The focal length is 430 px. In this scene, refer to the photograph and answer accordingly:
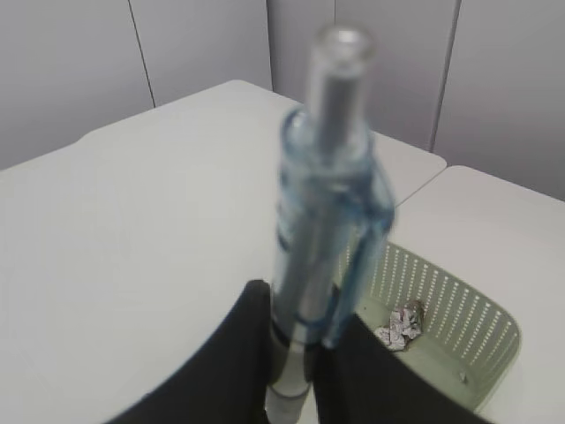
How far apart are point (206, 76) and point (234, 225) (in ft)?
2.092

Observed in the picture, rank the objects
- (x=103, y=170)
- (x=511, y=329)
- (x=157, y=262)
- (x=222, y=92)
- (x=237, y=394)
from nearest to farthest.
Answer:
(x=237, y=394), (x=511, y=329), (x=157, y=262), (x=103, y=170), (x=222, y=92)

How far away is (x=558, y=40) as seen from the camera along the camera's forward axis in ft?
2.351

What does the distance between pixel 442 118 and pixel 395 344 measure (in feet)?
1.999

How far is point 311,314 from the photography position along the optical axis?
8.9 centimetres

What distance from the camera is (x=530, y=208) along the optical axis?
65.1 centimetres

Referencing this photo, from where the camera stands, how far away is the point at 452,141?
36.76 inches

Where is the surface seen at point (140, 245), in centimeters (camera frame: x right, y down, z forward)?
(-20.2, 6.8, 61.8)

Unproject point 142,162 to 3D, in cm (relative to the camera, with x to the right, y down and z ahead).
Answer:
(-25.8, -6.5, 79.8)

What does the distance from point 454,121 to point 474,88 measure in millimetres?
81

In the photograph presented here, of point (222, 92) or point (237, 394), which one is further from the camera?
point (222, 92)

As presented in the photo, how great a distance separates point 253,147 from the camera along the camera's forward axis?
2.711 ft

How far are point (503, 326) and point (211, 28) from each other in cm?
97.3

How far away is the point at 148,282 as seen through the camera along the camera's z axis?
0.561 m

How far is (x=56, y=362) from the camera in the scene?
0.471 meters

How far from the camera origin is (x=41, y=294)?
0.550m

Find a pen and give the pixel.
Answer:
(331, 203)

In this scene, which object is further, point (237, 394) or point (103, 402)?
point (103, 402)
